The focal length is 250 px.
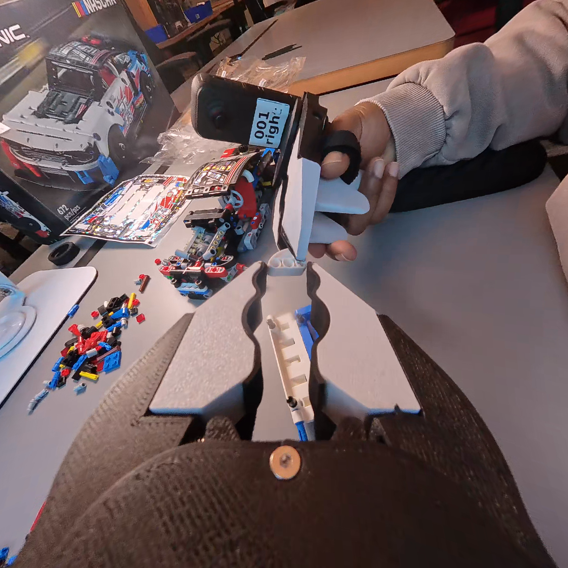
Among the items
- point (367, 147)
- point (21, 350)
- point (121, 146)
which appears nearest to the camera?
point (367, 147)

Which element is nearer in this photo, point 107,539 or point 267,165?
point 107,539

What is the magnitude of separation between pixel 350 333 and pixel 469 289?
171mm

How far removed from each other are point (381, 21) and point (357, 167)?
2.533 ft

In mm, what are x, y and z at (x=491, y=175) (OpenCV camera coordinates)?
(204, -106, 248)

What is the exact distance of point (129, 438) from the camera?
0.188ft

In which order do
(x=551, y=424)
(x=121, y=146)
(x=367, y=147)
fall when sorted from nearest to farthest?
(x=551, y=424) → (x=367, y=147) → (x=121, y=146)

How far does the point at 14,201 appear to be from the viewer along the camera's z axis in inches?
16.30

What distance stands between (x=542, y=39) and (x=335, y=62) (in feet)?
1.393

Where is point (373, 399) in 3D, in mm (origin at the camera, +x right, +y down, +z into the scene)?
(24, 30, 65)

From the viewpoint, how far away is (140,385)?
0.069 m

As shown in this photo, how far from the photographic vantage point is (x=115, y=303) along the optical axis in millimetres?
306

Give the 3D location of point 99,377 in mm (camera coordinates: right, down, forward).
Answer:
(-181, 93, 252)

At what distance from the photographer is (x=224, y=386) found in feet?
0.224

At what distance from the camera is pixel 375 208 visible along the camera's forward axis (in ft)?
0.718

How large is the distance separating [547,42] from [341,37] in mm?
617

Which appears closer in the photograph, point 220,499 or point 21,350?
point 220,499

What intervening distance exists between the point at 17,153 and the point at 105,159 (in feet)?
0.419

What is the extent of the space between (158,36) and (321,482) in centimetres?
354.5

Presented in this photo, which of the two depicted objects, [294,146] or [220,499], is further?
[294,146]

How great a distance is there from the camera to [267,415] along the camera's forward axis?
186 mm

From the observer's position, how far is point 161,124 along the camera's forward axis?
0.595 metres

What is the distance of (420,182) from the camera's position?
0.266 m
